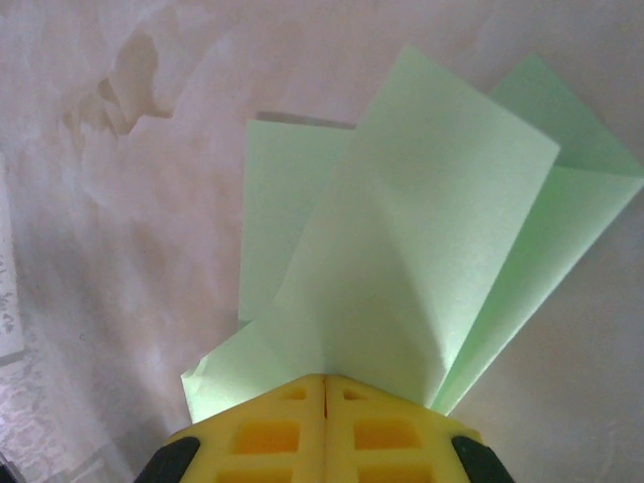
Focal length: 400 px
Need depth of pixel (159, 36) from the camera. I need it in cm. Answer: I'd say 11.2 centimetres.
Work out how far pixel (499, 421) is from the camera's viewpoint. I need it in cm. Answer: I'd estimate 7.0 centimetres.
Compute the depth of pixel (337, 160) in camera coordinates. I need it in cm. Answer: It's roughly 8.2 centimetres from the lens.
